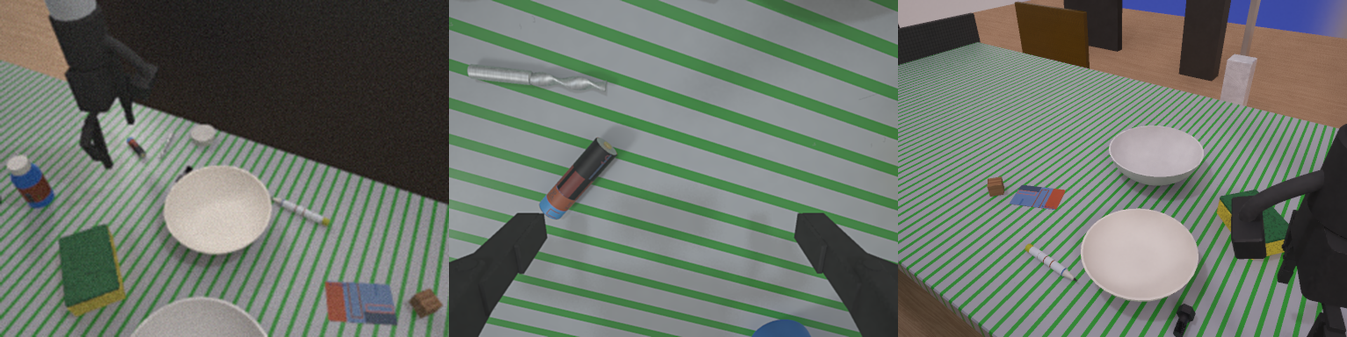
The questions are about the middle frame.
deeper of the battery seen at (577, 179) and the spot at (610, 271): spot at (610, 271)
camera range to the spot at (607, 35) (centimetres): 16
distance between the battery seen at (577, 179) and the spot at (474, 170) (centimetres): 6
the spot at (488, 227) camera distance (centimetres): 20
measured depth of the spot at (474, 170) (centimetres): 18
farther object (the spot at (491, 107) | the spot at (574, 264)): spot at (574, 264)
